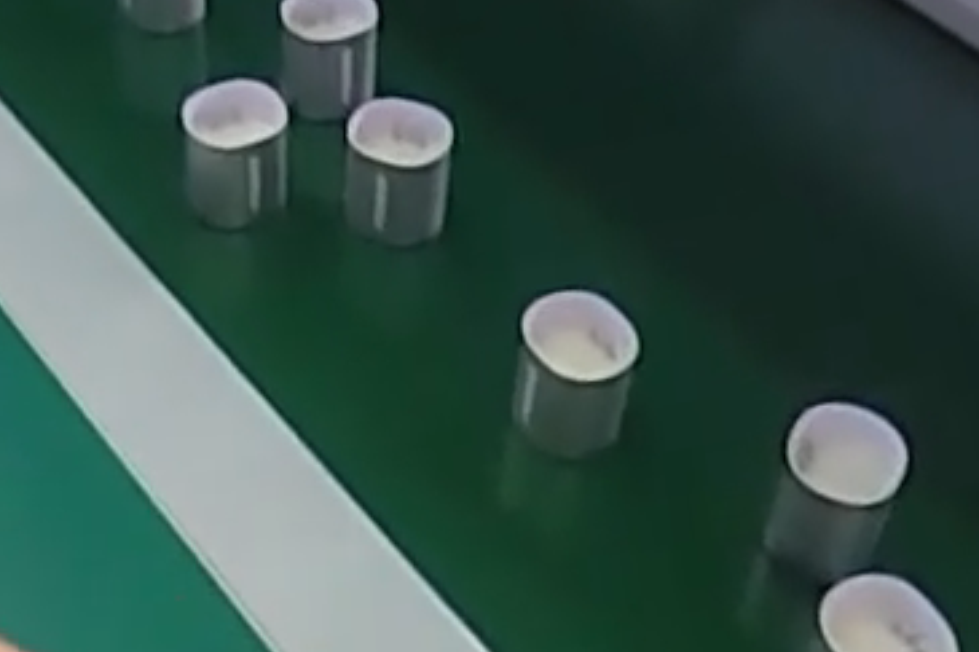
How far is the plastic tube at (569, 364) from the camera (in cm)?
45.2
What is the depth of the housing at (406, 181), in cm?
50.5
